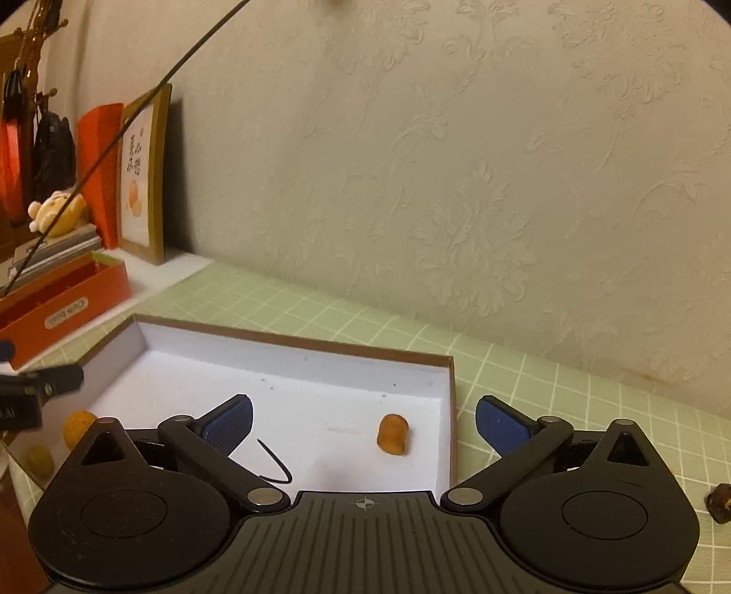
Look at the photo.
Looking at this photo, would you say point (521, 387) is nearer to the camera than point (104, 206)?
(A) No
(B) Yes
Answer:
B
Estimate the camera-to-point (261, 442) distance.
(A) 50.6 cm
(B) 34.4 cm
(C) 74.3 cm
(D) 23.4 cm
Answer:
D
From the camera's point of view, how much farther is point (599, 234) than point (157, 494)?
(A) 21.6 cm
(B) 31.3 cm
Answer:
A
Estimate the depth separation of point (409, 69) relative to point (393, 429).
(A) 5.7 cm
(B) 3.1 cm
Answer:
A
